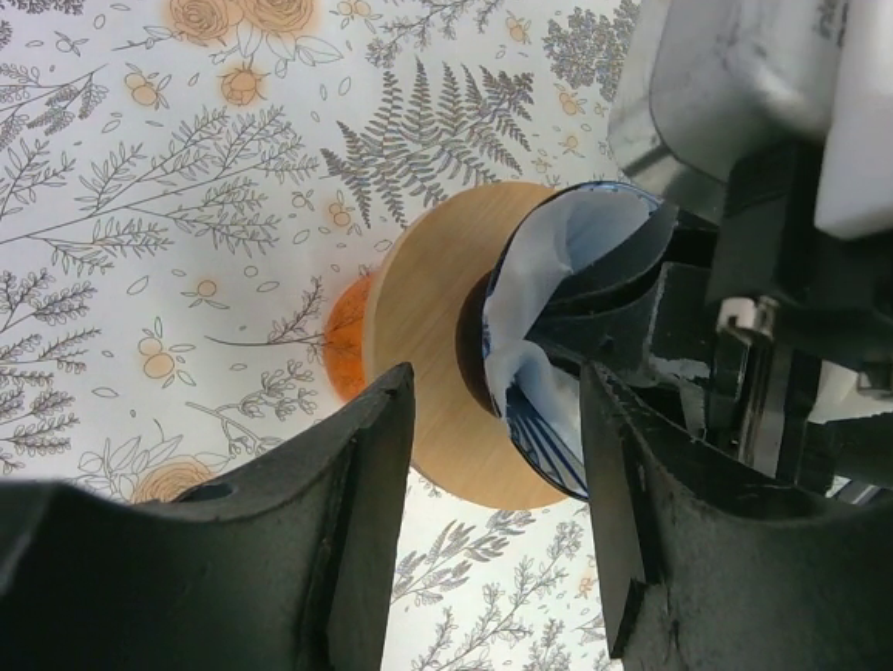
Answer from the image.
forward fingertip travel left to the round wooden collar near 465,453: 13 mm
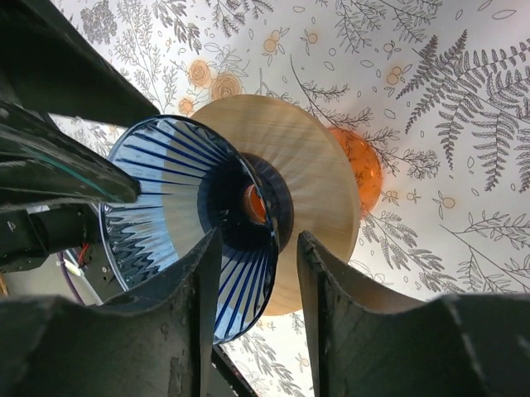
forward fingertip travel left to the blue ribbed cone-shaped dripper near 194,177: 38 mm
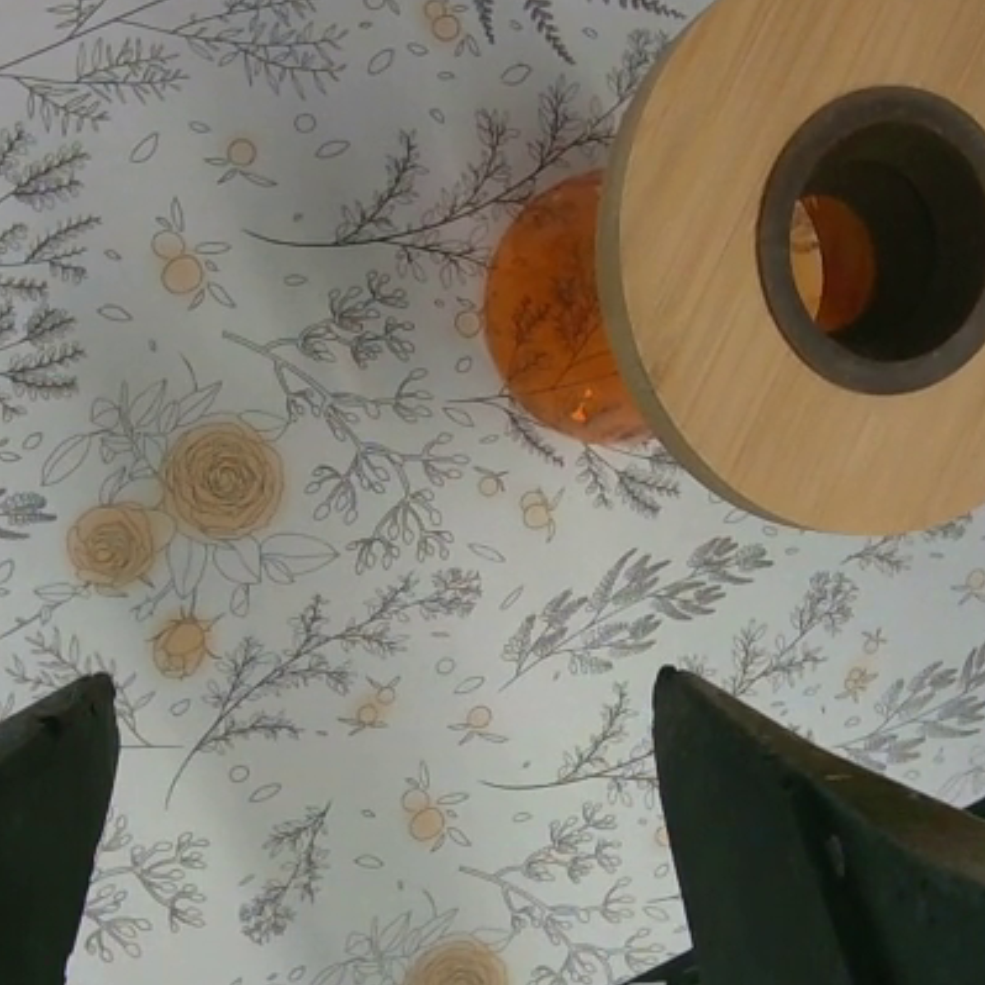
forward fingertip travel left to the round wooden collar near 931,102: 115 mm
